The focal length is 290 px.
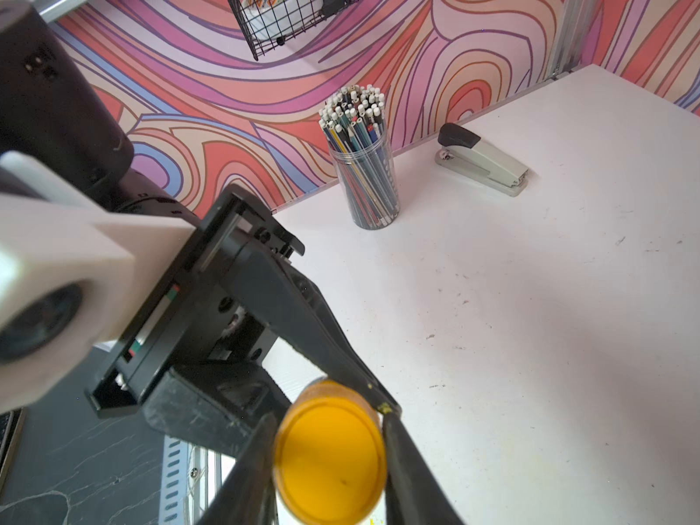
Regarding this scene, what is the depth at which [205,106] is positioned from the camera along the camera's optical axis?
48.5cm

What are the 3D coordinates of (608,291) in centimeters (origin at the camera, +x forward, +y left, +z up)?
(35.7, -29.6, -3.1)

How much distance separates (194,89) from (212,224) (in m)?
0.462

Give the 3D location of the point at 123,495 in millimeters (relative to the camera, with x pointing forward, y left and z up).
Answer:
(372, 300, -288)

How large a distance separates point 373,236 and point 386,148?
135 millimetres

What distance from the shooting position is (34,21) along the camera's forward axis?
0.318ft

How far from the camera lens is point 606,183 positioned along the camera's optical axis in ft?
1.402

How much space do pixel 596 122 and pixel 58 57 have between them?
2.099 feet

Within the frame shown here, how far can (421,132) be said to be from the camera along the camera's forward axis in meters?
0.643

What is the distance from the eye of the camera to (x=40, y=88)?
10.3 cm

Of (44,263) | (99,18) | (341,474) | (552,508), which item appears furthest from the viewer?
(99,18)

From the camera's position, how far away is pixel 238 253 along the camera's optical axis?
4.47 inches

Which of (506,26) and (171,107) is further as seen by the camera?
(506,26)

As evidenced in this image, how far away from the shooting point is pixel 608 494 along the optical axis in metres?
0.274

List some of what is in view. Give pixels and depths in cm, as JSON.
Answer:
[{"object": "grey stapler", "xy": [483, 158], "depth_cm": 45.9}, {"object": "pencil cup", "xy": [365, 167], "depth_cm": 40.5}, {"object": "yellow lid", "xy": [330, 464], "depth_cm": 8.3}]

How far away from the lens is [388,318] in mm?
409

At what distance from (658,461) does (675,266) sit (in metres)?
0.199

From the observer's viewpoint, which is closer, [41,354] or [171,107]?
[41,354]
